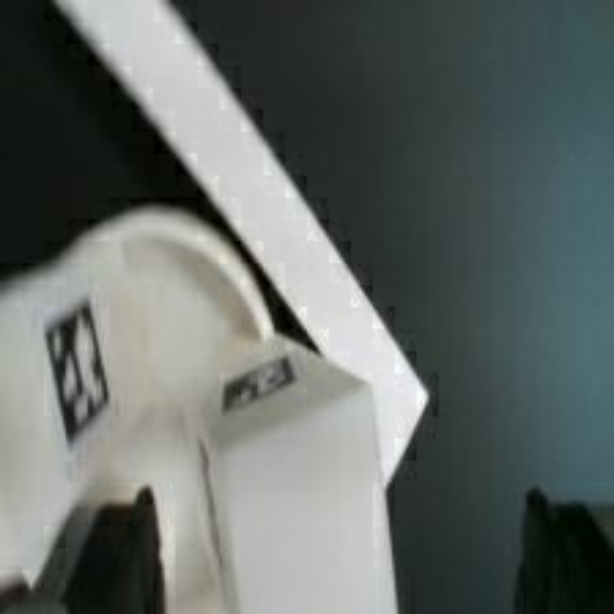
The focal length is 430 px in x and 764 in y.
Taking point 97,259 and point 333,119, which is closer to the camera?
point 97,259

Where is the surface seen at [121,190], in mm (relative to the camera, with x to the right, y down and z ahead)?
(-74, -24, 169)

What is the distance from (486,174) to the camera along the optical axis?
0.636 ft

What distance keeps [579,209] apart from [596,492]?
0.277ft

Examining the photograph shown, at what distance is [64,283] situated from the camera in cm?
12.0

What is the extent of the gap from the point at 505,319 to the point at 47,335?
18.3 centimetres

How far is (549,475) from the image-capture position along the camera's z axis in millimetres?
217

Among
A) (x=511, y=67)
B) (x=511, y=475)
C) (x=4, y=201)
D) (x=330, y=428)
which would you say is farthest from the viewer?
(x=511, y=475)

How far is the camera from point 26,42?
0.520 feet

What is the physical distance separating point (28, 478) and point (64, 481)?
1.1 cm

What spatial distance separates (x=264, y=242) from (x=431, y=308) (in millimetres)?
85

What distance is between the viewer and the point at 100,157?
16.6cm

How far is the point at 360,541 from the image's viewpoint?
0.317ft

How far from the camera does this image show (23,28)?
15.8 centimetres

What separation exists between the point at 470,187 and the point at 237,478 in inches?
5.60

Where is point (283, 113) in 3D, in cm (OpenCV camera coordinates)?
(-1.1, -4.3, 17.7)

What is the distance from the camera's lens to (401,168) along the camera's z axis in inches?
7.38

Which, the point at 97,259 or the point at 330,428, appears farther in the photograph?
the point at 97,259

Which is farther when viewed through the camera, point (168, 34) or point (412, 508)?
point (412, 508)

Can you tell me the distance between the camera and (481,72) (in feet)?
0.619

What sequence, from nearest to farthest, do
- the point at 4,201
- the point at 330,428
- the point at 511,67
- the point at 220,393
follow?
the point at 330,428
the point at 220,393
the point at 4,201
the point at 511,67

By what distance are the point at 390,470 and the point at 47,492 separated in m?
0.115

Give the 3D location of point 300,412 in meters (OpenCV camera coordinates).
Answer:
(-0.002, 0.014, 0.095)
